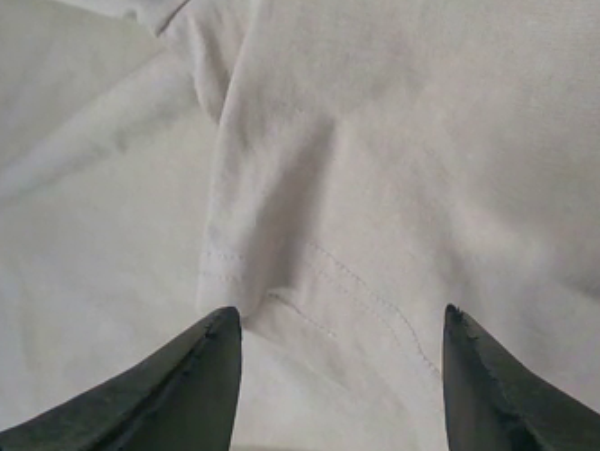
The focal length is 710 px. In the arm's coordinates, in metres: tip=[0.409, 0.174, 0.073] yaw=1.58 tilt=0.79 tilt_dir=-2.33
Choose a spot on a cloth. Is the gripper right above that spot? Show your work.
Cloth: at (568, 73)
Spot straight below the gripper: (466, 246)
Error right in the image ≈ 0.023 m
Error up in the image ≈ 0.048 m
Image right, in the arm's axes = (cos(yaw), sin(yaw)) = (cos(1.58), sin(1.58)) = (-0.009, 1.000)
Image up, in the arm's axes = (-sin(yaw), cos(yaw)) = (-1.000, -0.009)
Move = error right × image right + error up × image up = 0.023 × (-0.009, 1.000) + 0.048 × (-1.000, -0.009) = (-0.048, 0.023) m
Goal = tip + move = (0.409, 0.174) + (-0.048, 0.023) = (0.361, 0.197) m
Distance to move = √((-0.048)² + 0.023²) = 0.053 m
Lined up (within 0.02 m)? 0.053 ≥ 0.02, so no
